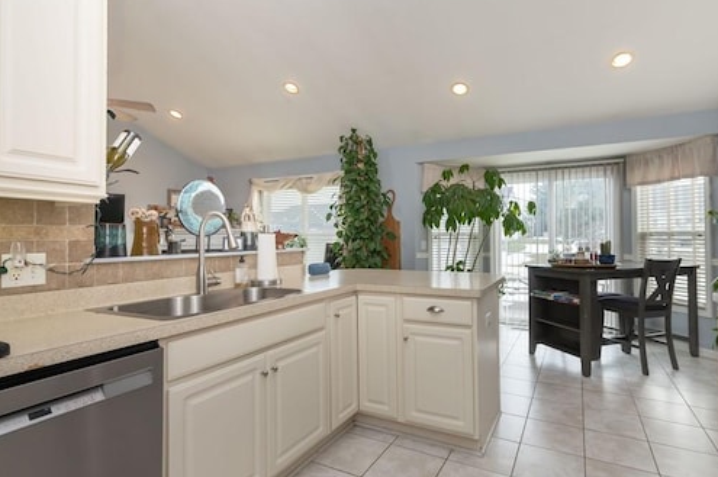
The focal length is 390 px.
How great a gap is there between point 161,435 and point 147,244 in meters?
1.00

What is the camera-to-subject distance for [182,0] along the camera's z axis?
3.25 m

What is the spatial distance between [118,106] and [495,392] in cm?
280

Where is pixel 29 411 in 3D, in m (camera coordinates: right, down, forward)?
(-0.76, 0.40, 1.00)

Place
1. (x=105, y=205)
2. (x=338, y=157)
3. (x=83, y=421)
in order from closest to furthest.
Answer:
(x=83, y=421)
(x=105, y=205)
(x=338, y=157)

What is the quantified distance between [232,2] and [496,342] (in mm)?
3204

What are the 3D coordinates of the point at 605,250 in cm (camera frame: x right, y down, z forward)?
(233, 11, 351)

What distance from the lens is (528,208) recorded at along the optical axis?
449 centimetres

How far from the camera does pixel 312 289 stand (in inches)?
81.6

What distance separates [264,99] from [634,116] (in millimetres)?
3813

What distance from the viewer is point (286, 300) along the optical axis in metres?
1.77

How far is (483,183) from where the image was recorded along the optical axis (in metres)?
4.93

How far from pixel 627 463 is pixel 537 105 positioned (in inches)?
118

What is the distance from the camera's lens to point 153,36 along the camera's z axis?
3.77 metres

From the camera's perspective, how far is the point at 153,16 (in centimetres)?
350

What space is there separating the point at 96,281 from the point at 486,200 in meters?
3.59

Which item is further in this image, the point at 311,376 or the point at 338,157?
the point at 338,157

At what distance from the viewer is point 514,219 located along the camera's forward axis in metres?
4.31

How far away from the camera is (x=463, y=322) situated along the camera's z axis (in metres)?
1.99

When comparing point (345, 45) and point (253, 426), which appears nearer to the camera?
point (253, 426)

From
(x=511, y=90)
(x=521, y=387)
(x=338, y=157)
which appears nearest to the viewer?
(x=521, y=387)

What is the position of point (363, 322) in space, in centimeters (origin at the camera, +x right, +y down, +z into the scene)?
(4, 48, 227)
